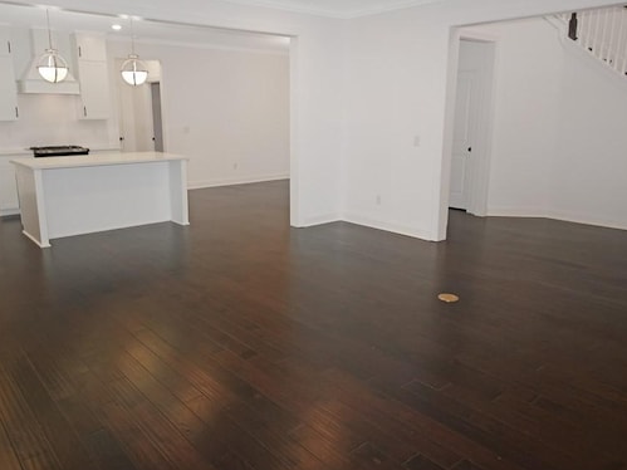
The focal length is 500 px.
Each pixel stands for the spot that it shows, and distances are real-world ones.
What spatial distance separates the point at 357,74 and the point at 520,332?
406cm

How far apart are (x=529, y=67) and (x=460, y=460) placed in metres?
6.22

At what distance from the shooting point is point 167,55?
29.3 ft

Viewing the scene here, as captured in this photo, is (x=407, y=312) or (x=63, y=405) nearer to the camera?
(x=63, y=405)

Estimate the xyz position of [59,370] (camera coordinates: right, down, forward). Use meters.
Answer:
(-1.47, 0.78, 2.78)

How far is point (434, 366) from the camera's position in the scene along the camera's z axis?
2.94m

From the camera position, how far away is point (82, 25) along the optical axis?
7098 mm

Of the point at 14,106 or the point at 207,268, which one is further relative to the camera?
the point at 14,106

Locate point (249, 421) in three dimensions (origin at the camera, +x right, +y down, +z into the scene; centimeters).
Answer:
(-31, 89, 236)

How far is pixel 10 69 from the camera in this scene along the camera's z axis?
703 centimetres

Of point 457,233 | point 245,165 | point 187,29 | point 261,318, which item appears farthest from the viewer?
point 245,165

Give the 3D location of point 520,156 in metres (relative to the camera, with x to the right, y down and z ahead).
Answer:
(2.93, -1.12, 7.24)

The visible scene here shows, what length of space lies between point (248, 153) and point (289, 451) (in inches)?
351

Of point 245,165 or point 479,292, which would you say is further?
point 245,165

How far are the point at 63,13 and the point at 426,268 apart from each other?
5482mm

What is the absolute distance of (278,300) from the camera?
3.88 m

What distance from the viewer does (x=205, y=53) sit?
9.45m

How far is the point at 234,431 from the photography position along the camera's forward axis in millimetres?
2285

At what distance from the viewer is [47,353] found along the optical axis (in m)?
2.97

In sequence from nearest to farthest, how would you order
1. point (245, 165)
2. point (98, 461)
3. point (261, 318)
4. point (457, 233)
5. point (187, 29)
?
point (98, 461) → point (261, 318) → point (457, 233) → point (187, 29) → point (245, 165)

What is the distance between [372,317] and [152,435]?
1.83 metres

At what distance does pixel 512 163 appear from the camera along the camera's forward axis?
7308 millimetres

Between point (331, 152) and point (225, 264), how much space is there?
251cm
